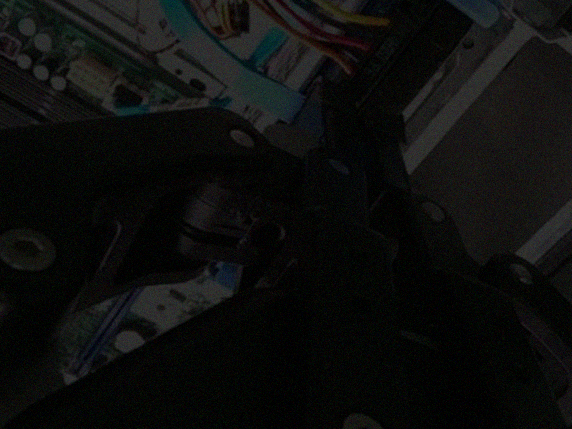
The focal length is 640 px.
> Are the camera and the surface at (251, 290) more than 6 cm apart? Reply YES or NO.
YES
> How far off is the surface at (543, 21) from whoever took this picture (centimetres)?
15.3 cm
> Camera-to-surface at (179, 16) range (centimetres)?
14.7 cm
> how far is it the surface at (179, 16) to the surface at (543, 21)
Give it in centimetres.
9.0 cm
